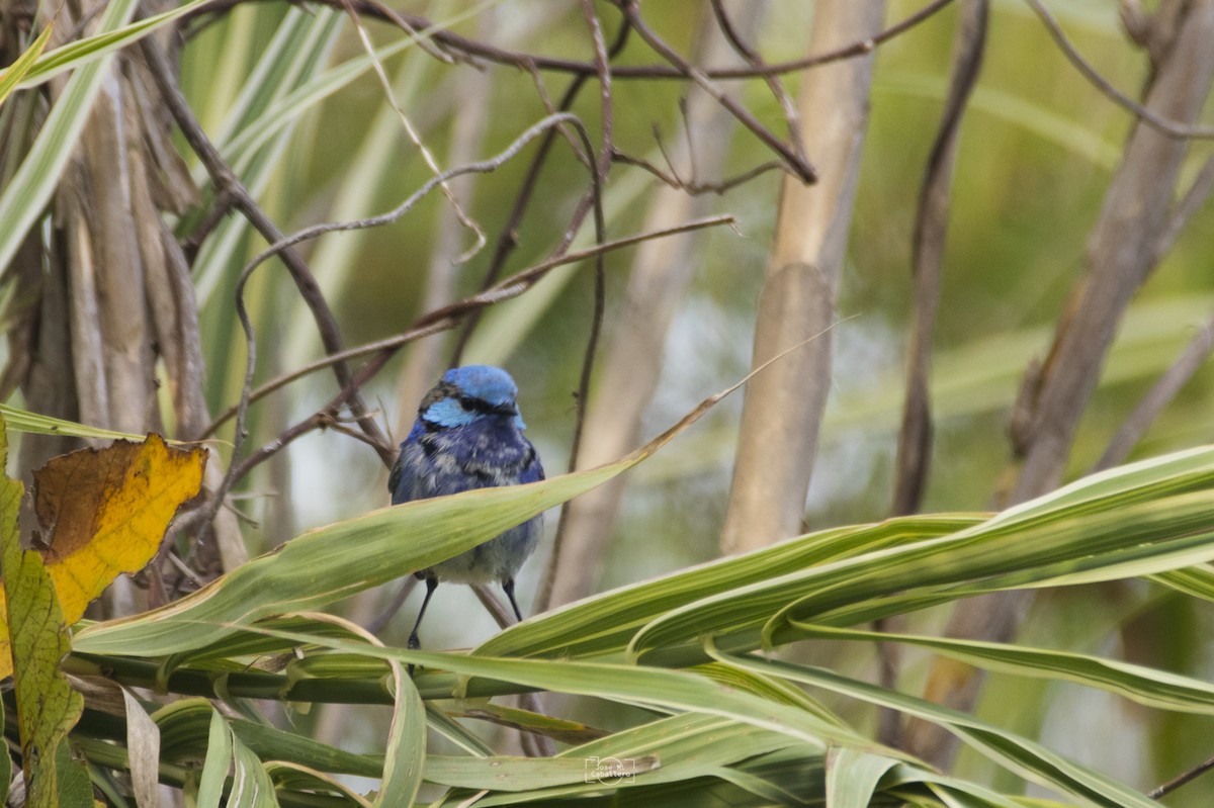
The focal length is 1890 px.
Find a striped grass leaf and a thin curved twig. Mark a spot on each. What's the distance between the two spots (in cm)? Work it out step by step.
Striped grass leaf: pixel (350, 570), depth ≈ 52.5 cm
Thin curved twig: pixel (461, 309), depth ≈ 63.1 cm
Offset across the image ≈ 8.1 cm
Depth offset = 63.1 - 52.5 = 10.6 cm
Total distance = sqrt(offset across the image^2 + depth offset^2) = sqrt(8.1^2 + 10.6^2) = 13.3 cm
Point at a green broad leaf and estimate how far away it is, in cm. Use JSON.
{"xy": [621, 688], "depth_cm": 51.2}
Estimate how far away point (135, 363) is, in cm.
67.1
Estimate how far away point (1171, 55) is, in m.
0.901
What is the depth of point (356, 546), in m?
0.522
